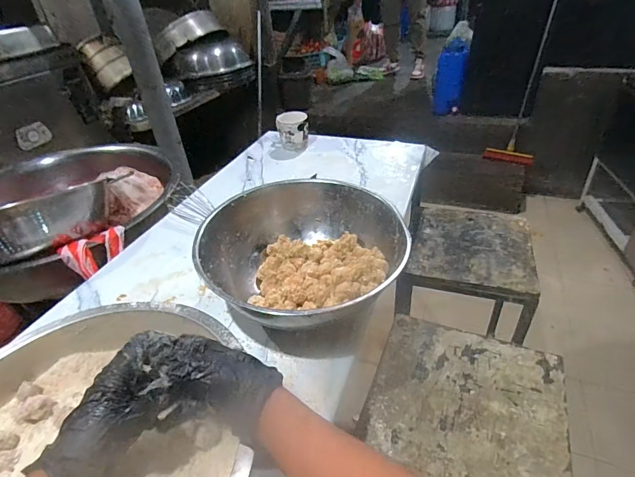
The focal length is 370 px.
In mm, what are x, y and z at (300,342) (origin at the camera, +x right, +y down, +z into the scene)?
(-25, 153, 552)

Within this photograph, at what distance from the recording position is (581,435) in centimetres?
135.4

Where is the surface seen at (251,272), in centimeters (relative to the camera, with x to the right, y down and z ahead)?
(-11.5, 6.0, 65.8)

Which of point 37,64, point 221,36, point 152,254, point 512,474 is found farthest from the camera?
point 221,36

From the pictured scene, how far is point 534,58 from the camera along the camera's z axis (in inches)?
84.41

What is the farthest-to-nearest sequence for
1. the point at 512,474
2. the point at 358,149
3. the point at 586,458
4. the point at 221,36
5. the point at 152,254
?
1. the point at 221,36
2. the point at 586,458
3. the point at 358,149
4. the point at 152,254
5. the point at 512,474

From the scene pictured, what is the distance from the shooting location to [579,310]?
1.712 metres

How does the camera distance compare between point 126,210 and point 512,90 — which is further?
point 512,90

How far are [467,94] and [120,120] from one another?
2225mm

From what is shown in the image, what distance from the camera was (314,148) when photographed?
3.675 feet

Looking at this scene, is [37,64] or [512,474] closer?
[512,474]

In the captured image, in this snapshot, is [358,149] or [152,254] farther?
[358,149]

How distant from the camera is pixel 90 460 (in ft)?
0.991

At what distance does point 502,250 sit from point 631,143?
1769 mm

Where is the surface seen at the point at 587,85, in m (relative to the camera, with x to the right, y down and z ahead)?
(1.526, -0.862, 2.116)

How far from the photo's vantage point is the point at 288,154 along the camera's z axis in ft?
3.618

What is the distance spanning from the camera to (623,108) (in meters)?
2.015

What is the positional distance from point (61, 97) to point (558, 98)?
2714 millimetres

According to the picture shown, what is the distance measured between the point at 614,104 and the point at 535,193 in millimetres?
675

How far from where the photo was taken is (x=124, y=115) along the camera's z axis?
2.100m

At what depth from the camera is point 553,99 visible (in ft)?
7.424

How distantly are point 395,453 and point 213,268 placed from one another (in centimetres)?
39.2

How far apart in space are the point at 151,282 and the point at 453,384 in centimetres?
56.3
